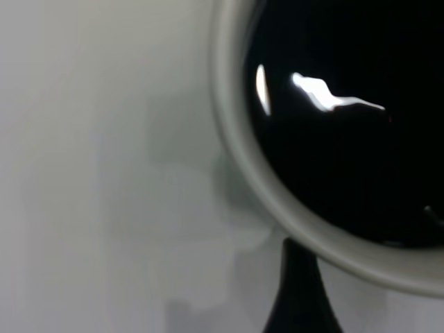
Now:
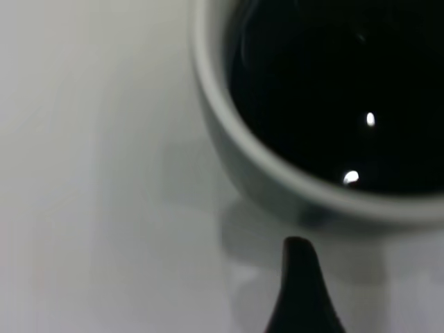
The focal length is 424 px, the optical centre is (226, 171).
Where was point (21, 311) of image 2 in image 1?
out of view
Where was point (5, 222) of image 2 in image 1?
out of view
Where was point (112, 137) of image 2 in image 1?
out of view
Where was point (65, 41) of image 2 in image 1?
out of view
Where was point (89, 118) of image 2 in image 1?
out of view
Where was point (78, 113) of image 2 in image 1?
out of view
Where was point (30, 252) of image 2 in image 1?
out of view
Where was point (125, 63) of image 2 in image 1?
out of view
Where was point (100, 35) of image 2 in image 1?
out of view
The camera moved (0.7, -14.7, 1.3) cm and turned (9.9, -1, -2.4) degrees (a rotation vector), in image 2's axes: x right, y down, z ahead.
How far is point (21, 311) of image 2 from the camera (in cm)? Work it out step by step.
Match in image 1: out of view, so can't triangulate
Estimated depth ≈ 20.6 cm
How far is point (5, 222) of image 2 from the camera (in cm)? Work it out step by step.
Match in image 1: out of view, so can't triangulate
Estimated depth ≈ 21.3 cm
